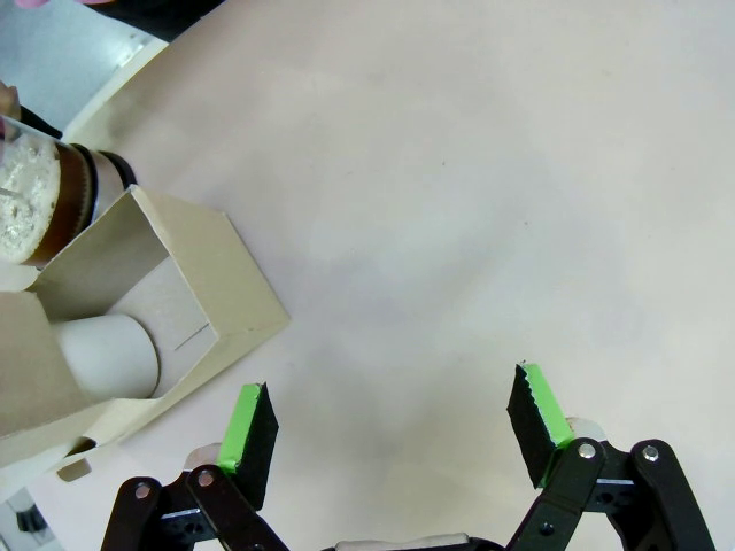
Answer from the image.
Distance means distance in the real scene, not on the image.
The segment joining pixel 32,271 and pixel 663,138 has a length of 50.7cm.
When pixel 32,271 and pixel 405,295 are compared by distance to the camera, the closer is pixel 405,295.
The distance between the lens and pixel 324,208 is 24.7cm.
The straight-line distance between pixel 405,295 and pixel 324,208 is 7.1cm.
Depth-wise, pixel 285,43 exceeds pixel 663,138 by 4.2cm.
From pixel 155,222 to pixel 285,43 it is 17.4cm.
